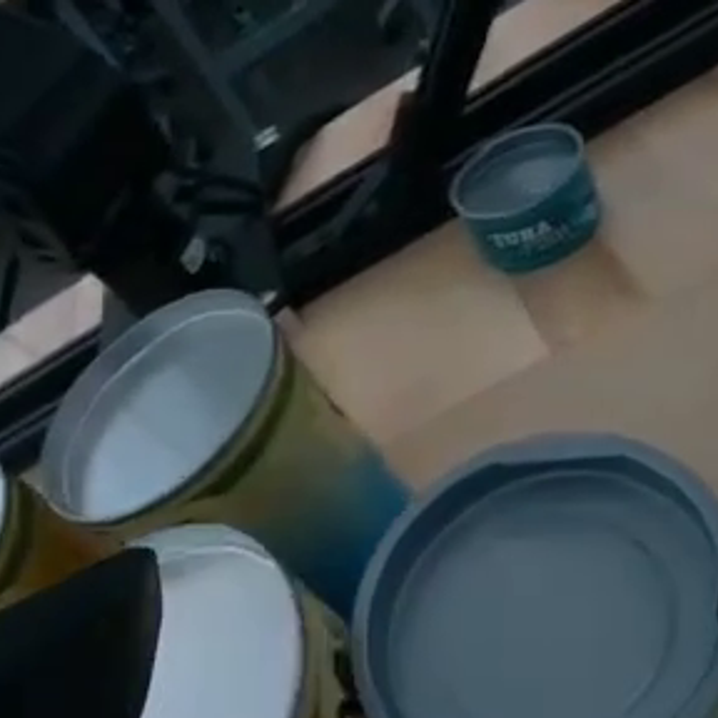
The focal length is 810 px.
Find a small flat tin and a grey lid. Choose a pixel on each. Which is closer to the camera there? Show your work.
Small flat tin: at (532, 195), depth ≈ 36.3 cm
Grey lid: at (547, 599), depth ≈ 13.0 cm
Comparison: 13.0 < 36.3
Answer: grey lid
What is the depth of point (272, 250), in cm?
44.8
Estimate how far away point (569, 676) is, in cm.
12.0
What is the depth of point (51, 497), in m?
0.18
